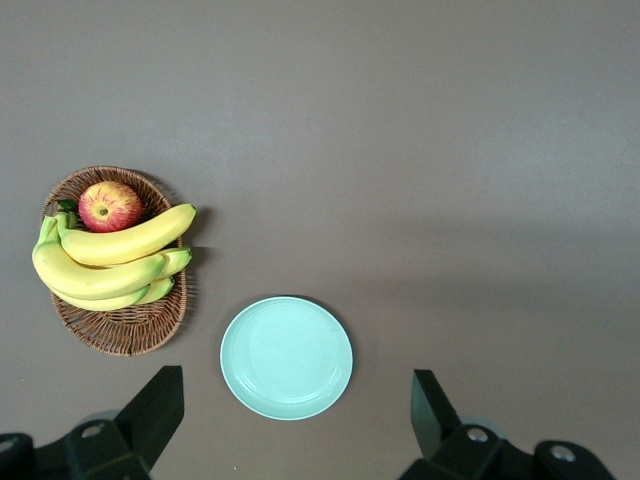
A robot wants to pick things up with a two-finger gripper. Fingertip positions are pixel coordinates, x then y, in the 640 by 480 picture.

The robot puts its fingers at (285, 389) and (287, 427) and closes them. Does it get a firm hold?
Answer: Yes

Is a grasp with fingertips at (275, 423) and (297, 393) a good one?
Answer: No

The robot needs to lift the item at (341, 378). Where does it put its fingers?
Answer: [[278, 424], [285, 391]]

